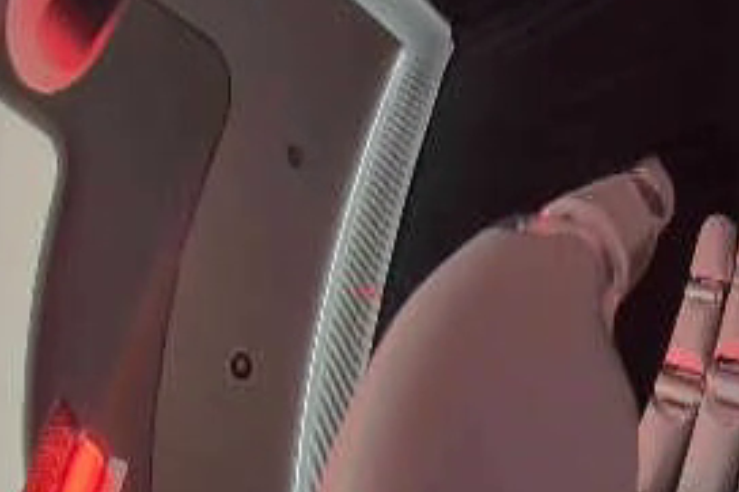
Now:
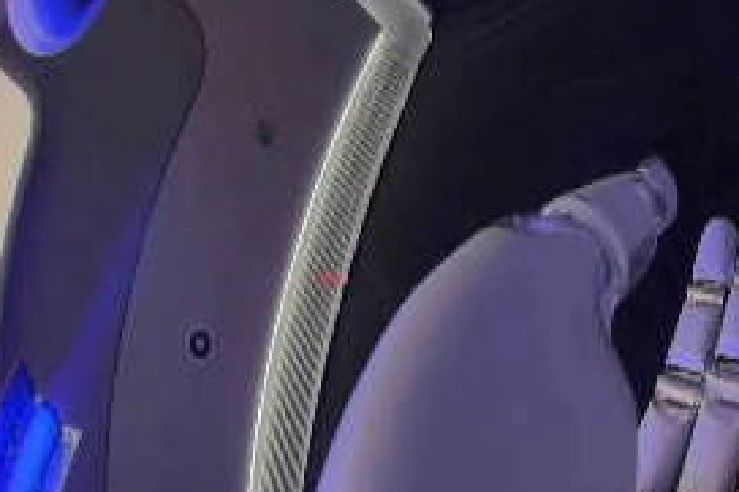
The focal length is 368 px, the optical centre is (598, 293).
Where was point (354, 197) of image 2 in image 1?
[385, 212]
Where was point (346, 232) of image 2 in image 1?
[379, 247]
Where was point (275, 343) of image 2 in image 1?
[316, 361]
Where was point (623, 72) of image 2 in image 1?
[648, 69]
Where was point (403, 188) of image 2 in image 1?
[434, 201]
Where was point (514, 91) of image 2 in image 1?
[540, 96]
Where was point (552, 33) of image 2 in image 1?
[574, 37]
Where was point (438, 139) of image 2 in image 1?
[467, 150]
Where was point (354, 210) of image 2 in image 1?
[386, 225]
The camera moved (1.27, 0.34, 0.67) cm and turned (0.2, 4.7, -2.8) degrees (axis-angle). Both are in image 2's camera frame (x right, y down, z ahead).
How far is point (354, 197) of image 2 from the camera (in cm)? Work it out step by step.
Match in image 1: (385, 212)
Lens distortion: too large to triangulate
Estimated depth ≈ 122.1 cm
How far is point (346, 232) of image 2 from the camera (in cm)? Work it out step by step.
Match in image 1: (379, 247)
Lens distortion: too large to triangulate
Estimated depth ≈ 119.3 cm
